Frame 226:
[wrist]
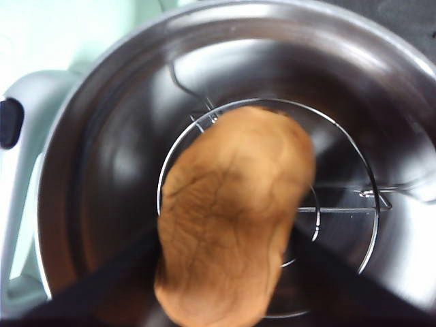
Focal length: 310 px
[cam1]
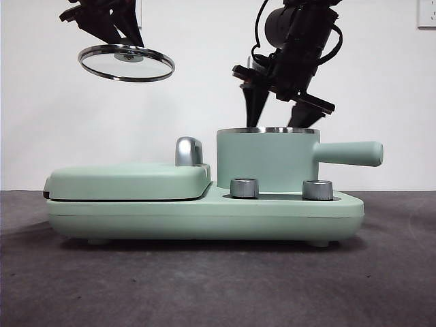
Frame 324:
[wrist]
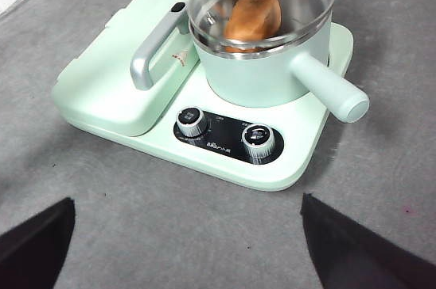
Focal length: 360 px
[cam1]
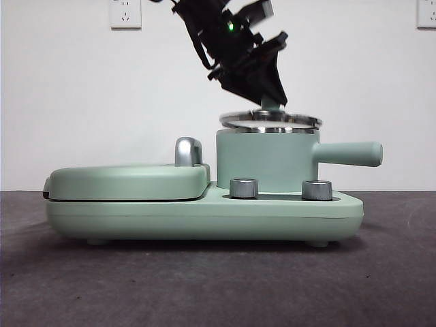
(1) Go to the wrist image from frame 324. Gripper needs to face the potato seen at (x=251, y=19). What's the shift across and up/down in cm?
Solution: 7.2 cm right and 3.5 cm up to line up with the potato seen at (x=251, y=19).
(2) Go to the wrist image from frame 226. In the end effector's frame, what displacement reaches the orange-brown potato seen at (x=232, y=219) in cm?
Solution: I'd say 0.2 cm right, 2.0 cm up and 2.0 cm back.
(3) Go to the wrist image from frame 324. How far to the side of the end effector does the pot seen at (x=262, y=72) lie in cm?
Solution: Looks like 7.8 cm right.
